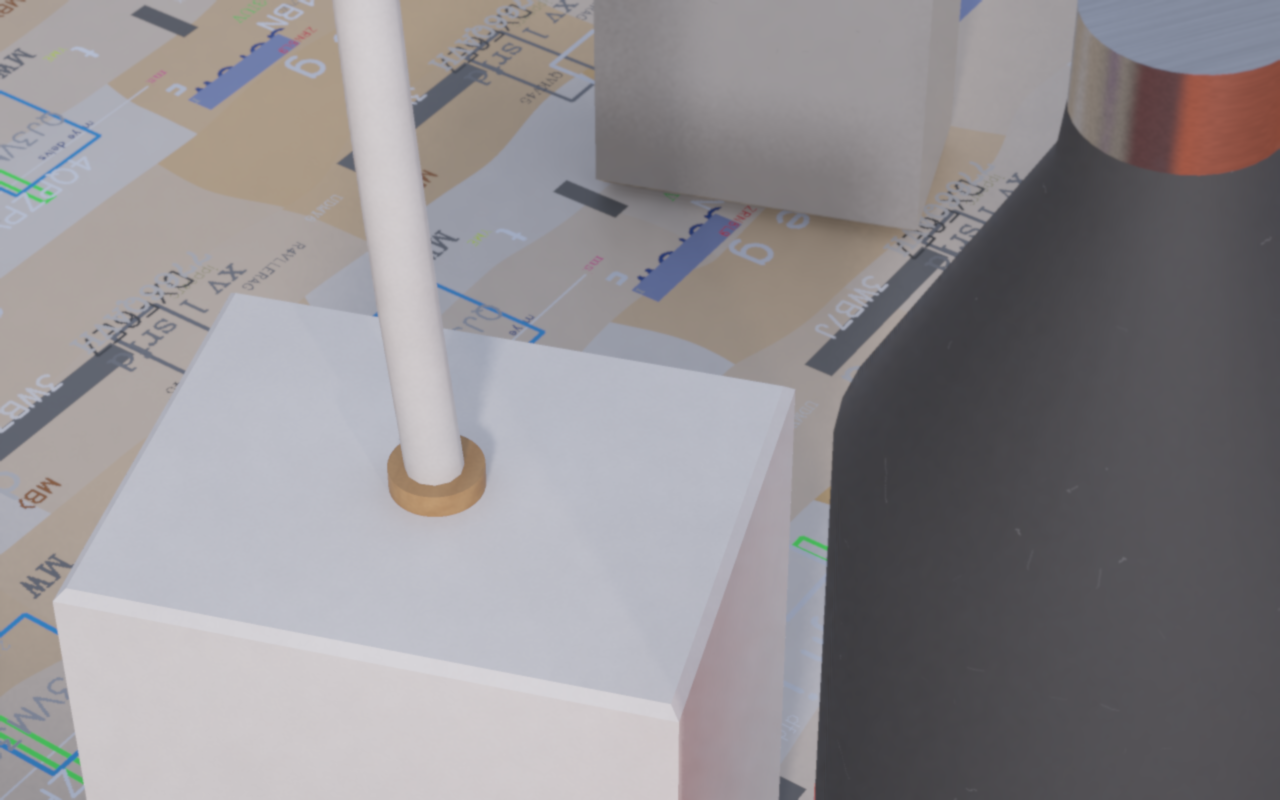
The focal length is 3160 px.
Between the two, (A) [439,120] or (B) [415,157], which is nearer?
(B) [415,157]

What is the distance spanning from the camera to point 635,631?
0.57 meters

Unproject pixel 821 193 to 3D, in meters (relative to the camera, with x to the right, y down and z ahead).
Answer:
(0.051, -0.057, 0.881)

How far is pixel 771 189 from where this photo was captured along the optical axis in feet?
2.90

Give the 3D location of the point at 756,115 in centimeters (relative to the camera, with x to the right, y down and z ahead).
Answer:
(3.2, -7.8, 86.9)

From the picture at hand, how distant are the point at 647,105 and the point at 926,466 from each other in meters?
0.45

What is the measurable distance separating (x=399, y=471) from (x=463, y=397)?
0.03m

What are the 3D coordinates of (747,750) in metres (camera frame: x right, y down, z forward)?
(0.022, 0.071, 0.643)

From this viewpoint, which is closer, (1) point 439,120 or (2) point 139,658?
(2) point 139,658

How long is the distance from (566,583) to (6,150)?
1.288ft

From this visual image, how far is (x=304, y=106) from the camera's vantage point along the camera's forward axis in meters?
0.93

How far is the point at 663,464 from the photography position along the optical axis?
0.60 meters

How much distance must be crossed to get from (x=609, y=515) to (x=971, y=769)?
15.1 centimetres

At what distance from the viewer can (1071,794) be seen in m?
0.45

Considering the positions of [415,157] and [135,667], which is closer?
[415,157]

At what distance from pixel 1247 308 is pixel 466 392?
230 millimetres

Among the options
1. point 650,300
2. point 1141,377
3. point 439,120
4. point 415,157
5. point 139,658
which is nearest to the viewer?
point 1141,377

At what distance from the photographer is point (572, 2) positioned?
974 mm

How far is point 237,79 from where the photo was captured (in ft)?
3.10

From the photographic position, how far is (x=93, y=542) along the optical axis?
0.59m

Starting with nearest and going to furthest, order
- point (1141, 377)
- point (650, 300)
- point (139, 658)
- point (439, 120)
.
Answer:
point (1141, 377)
point (139, 658)
point (650, 300)
point (439, 120)

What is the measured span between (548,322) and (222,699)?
0.29 m

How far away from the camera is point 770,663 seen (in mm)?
654
